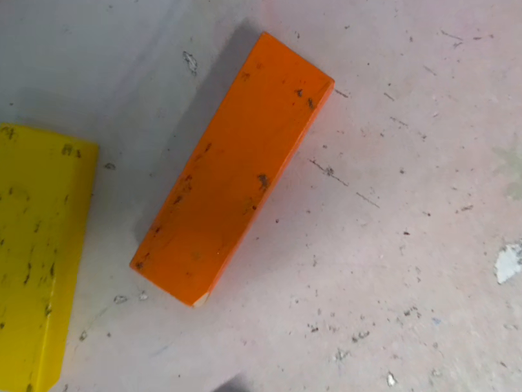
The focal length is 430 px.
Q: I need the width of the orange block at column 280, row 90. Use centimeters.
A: 2.8cm
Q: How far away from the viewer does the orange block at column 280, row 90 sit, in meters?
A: 0.142m
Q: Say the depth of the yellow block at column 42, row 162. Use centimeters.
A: 14.8cm
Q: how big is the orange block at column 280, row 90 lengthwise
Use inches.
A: 3.4in
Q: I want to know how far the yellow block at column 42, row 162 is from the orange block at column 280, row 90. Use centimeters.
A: 8.4cm
